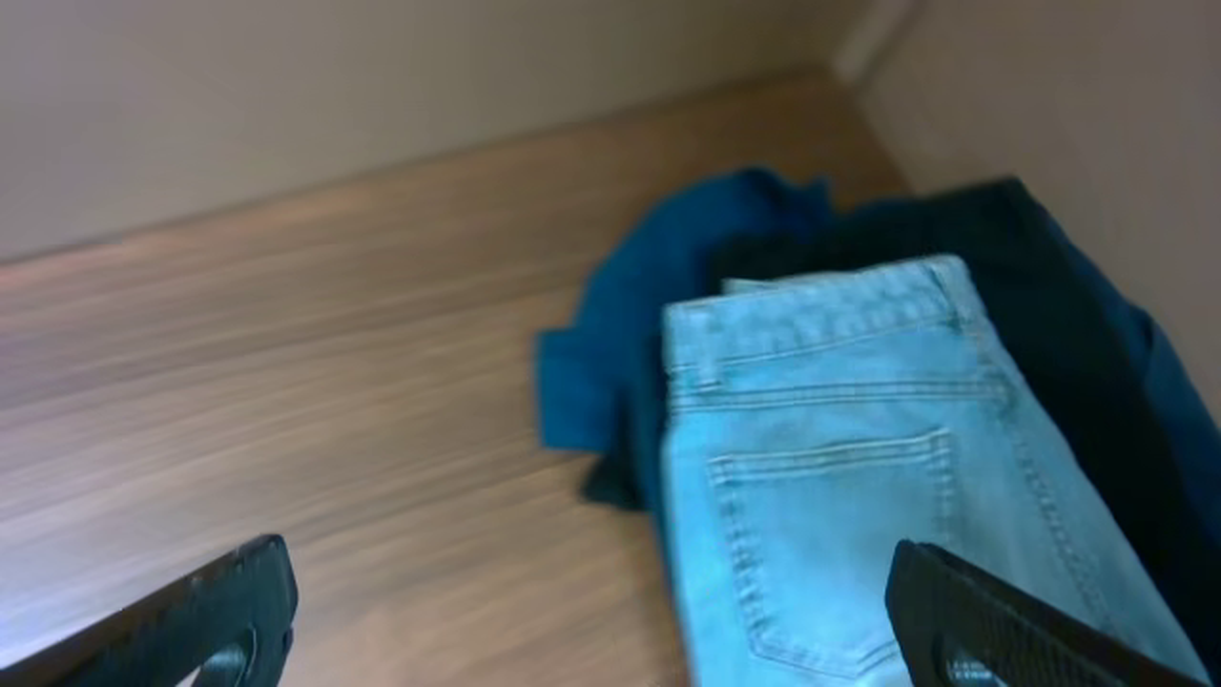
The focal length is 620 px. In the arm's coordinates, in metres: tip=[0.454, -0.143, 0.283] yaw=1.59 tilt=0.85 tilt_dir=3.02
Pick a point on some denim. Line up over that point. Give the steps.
Denim: at (863, 436)
Where the gripper would land: (522, 598)
Offset right in the image ≈ 0.178 m
Offset up in the image ≈ 0.084 m
Image right, in the arm's axes = (cos(yaw), sin(yaw)) = (cos(1.59), sin(1.59)) = (-0.019, 1.000)
Image up, in the arm's axes = (-sin(yaw), cos(yaw)) = (-1.000, -0.019)
Move = offset right × image right + offset up × image up = 0.178 × (-0.019, 1.000) + 0.084 × (-1.000, -0.019) = (-0.087, 0.176) m
Target = tip + move = (0.454, -0.143) + (-0.087, 0.176) = (0.367, 0.033) m
Length of the move = √((-0.087)² + 0.176²) = 0.196 m
Lined up already (within 0.02 m)? 0.196 ≥ 0.02, so no
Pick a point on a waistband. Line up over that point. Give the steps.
Waistband: at (825, 308)
Where the gripper would land: (522, 598)
Offset right in the image ≈ 0.160 m
Offset up in the image ≈ 0.156 m
Image right, in the arm's axes = (cos(yaw), sin(yaw)) = (cos(1.59), sin(1.59)) = (-0.019, 1.000)
Image up, in the arm's axes = (-sin(yaw), cos(yaw)) = (-1.000, -0.019)
Move = offset right × image right + offset up × image up = 0.160 × (-0.019, 1.000) + 0.156 × (-1.000, -0.019) = (-0.159, 0.157) m
Target = tip + move = (0.454, -0.143) + (-0.159, 0.157) = (0.295, 0.014) m
Length of the move = √((-0.159)² + 0.157²) = 0.223 m
Lined up already (within 0.02 m)? 0.223 ≥ 0.02, so no
